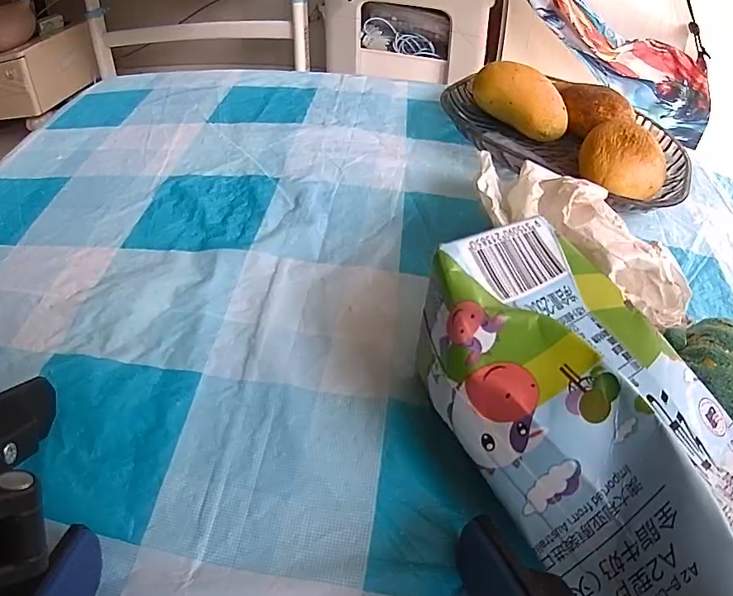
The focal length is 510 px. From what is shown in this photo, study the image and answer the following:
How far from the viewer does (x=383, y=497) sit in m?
0.121

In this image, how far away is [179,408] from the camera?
134 mm

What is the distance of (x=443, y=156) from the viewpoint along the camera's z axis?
0.831ft

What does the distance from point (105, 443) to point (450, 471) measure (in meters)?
0.095

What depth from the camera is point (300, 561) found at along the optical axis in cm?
10.6

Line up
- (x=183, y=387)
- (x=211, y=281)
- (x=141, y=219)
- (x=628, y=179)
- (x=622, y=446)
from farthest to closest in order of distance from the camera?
(x=628, y=179)
(x=141, y=219)
(x=211, y=281)
(x=183, y=387)
(x=622, y=446)

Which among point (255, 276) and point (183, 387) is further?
point (255, 276)

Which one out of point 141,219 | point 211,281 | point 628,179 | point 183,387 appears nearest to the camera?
point 183,387

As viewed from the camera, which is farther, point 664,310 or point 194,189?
point 194,189

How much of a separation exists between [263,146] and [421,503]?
192 mm

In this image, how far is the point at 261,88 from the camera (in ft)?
1.001

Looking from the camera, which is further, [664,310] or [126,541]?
[664,310]

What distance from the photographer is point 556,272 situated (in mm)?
129

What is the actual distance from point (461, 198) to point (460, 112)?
0.248 feet

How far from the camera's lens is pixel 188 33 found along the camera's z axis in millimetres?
1131

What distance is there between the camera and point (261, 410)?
13.7 cm

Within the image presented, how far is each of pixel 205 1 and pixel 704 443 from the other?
1539 mm

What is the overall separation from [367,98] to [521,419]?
246 mm

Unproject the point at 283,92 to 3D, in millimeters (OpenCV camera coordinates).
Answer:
(-47, -131, 300)

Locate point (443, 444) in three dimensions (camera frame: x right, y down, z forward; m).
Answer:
(0.022, 0.039, 0.134)

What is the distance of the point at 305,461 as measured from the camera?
12.7cm

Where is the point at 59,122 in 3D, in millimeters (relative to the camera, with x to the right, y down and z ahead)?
(-189, -124, 274)

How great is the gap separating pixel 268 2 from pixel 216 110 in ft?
3.843
